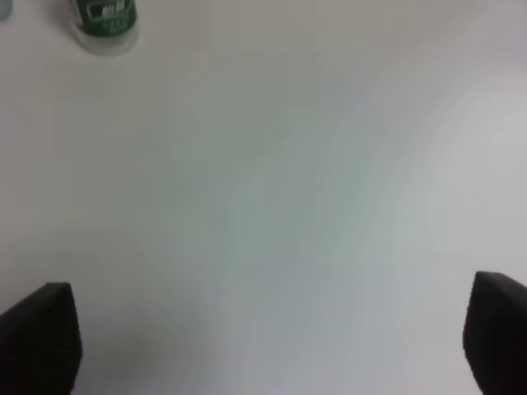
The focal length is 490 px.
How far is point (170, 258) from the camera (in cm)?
36.0
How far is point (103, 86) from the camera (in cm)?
45.0
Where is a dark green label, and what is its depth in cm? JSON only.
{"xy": [103, 18], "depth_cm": 42.9}
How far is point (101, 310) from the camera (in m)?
0.336
